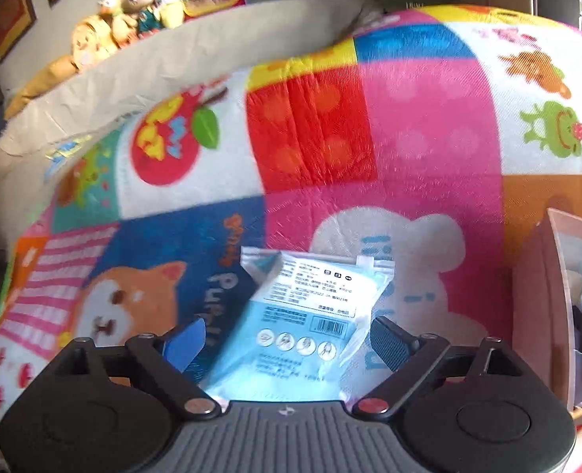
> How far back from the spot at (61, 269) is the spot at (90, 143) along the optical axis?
About 0.600 metres.
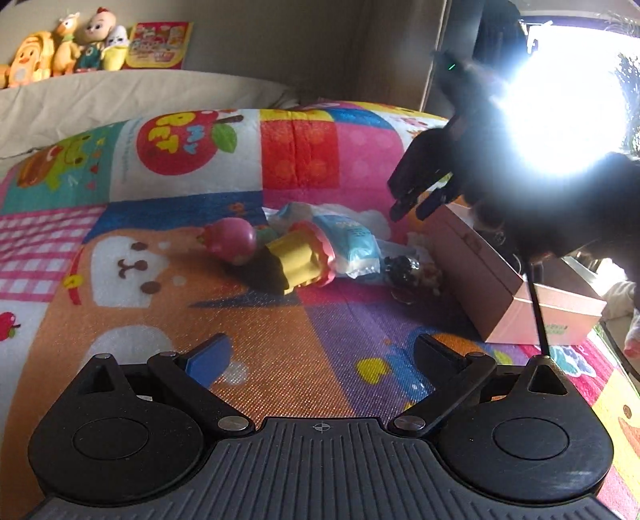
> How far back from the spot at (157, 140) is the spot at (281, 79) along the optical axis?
About 0.669 metres.
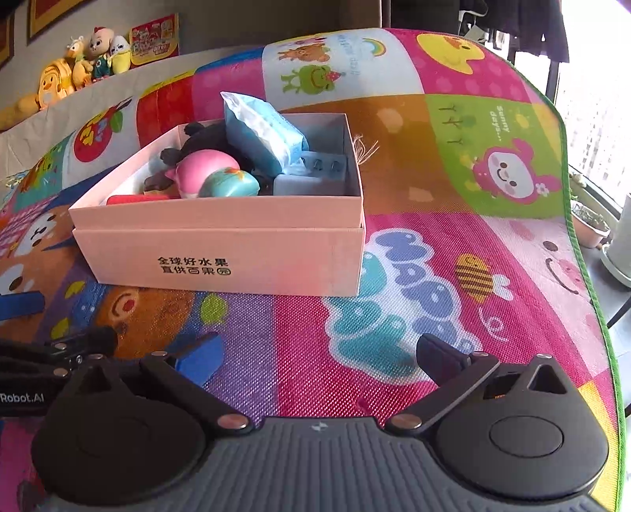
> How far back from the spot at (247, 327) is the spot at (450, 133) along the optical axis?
About 0.153 metres.
